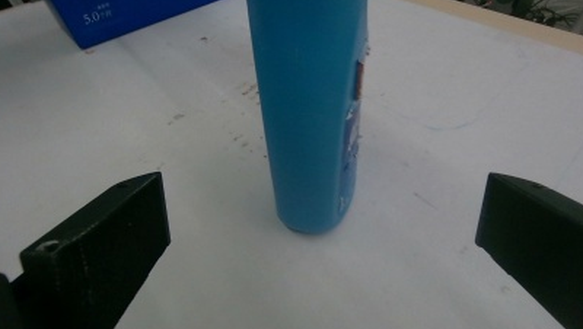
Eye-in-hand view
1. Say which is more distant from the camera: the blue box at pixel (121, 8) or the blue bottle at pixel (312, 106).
The blue box
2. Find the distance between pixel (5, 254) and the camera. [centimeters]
20.4 centimeters
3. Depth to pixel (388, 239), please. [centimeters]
19.4 centimeters
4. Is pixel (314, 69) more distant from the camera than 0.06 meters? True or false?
True
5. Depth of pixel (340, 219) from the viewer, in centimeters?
19.6 centimeters
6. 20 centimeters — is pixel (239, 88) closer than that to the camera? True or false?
False
